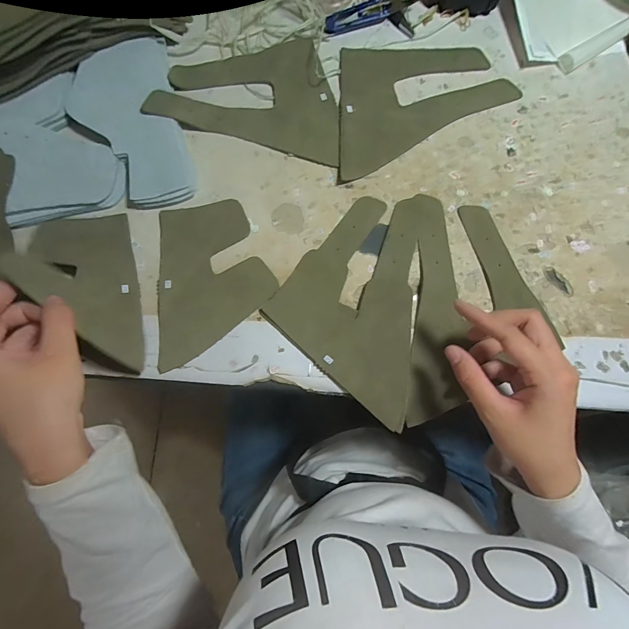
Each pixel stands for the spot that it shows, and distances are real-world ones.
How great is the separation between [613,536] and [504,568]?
12.6 cm

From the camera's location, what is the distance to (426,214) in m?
0.34

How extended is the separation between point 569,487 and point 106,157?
18.27 inches

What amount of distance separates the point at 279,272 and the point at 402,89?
0.24m

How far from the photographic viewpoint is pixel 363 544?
20.0cm

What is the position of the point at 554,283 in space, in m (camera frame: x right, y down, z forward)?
(0.225, -0.029, 0.332)

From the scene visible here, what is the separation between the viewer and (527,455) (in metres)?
0.24

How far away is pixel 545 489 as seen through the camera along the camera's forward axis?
23.9 centimetres

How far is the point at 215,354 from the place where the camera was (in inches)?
12.44

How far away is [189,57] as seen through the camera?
37.5 centimetres

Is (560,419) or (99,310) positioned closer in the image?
(560,419)

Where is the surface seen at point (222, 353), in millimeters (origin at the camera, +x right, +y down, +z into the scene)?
(-82, 35, 316)

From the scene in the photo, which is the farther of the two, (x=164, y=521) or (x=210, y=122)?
(x=210, y=122)

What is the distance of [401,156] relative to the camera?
35.9 centimetres

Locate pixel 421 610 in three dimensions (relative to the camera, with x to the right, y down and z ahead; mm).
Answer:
(51, 140, 168)

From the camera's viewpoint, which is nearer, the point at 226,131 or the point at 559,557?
the point at 559,557

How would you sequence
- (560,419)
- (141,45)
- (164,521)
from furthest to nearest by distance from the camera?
(141,45) > (164,521) > (560,419)

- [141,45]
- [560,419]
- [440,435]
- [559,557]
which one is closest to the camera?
[559,557]

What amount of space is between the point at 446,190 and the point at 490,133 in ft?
0.27

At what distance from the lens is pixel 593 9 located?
39.2 centimetres

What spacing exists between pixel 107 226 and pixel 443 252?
32.0cm

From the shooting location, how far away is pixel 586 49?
1.224 feet

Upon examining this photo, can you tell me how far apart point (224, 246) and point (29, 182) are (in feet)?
0.62
